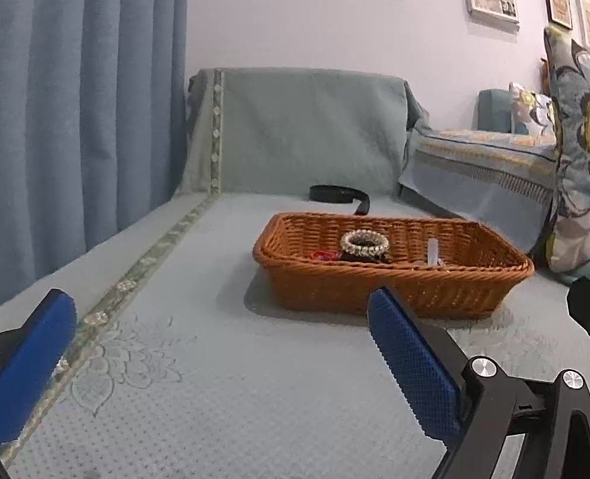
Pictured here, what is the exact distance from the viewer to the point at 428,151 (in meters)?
1.081

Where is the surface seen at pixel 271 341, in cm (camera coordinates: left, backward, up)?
(1.7, -30.7, -8.7)

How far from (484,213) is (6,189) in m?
0.864

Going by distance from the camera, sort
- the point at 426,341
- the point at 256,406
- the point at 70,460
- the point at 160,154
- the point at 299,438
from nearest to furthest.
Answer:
1. the point at 426,341
2. the point at 70,460
3. the point at 299,438
4. the point at 256,406
5. the point at 160,154

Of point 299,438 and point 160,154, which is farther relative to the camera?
point 160,154

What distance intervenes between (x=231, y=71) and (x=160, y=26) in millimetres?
300

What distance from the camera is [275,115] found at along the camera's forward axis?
1.181m

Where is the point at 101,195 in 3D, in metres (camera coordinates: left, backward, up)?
(0.409, -0.699, 0.086)

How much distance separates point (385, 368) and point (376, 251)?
0.114 meters

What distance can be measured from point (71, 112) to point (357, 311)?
0.565 m

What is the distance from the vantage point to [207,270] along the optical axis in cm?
45.3

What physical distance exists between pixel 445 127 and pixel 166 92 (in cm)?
112.1

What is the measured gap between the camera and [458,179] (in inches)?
34.01

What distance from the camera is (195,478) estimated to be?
0.162 m

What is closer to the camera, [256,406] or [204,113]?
[256,406]

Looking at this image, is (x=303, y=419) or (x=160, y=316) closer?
(x=303, y=419)

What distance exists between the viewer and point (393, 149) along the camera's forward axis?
1207mm

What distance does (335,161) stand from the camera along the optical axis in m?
1.197

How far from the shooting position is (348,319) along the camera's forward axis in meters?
0.349

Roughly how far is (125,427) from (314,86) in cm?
120.1

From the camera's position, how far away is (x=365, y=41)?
1.290 metres

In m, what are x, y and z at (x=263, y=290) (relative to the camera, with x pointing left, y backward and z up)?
(0.034, -0.405, -0.057)

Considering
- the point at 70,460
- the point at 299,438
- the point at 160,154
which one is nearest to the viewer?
the point at 70,460
